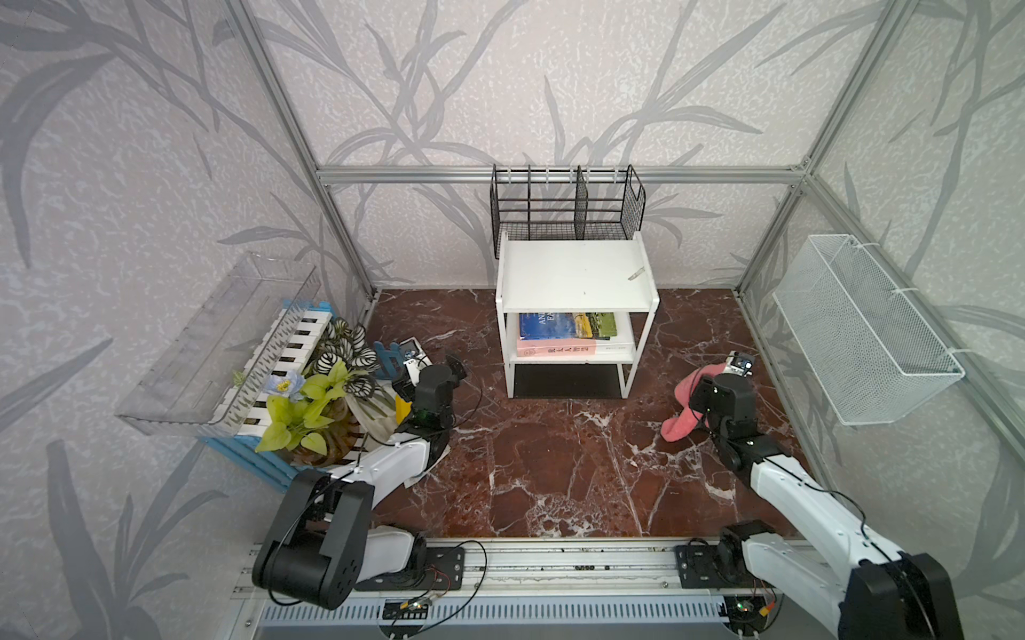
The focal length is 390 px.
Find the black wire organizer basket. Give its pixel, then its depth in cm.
(597, 199), 105.3 cm
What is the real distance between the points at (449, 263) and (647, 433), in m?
0.746
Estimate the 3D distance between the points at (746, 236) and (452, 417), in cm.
96.3
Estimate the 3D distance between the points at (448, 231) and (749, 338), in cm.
91.0
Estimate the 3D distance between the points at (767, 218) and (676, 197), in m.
0.275
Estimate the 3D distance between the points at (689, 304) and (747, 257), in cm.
22.5
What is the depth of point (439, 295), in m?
1.221
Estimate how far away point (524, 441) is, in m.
0.919
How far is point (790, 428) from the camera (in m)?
0.942
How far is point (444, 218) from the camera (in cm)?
108.7
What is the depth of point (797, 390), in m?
1.033
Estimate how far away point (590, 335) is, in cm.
83.6
